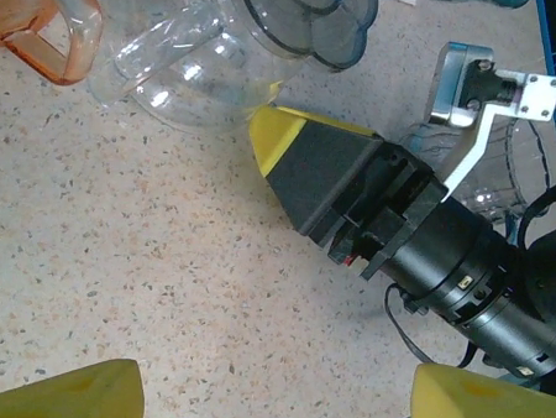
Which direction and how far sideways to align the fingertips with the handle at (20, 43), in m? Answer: left 0.116 m
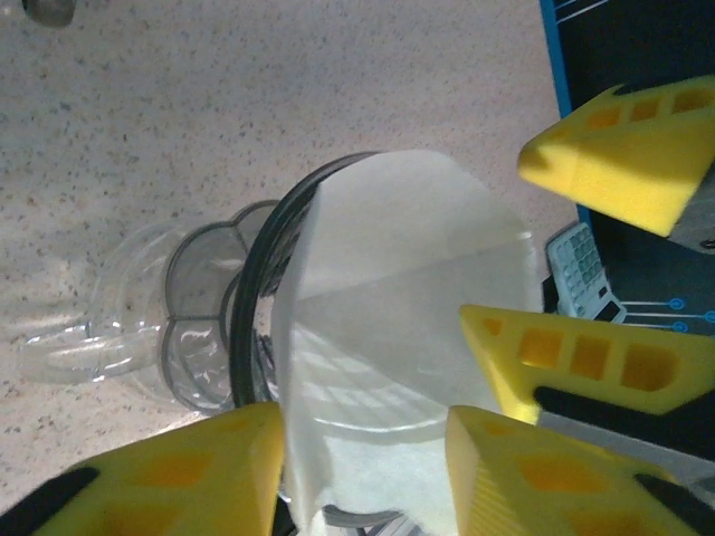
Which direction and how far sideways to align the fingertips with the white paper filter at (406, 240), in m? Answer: right 0.014 m
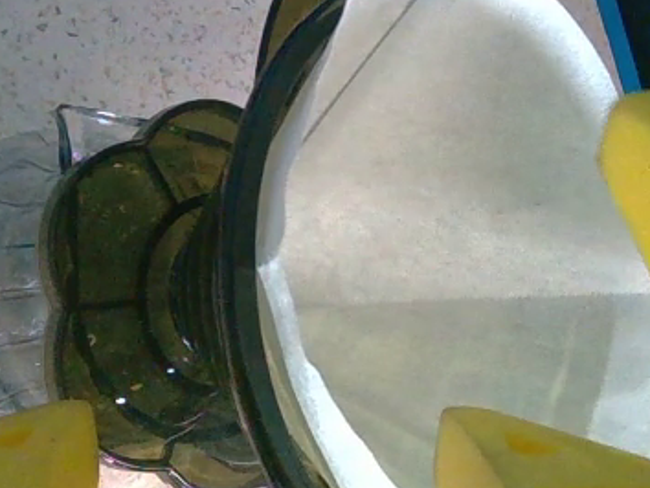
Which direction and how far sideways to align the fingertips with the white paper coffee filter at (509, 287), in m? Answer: right 0.047 m
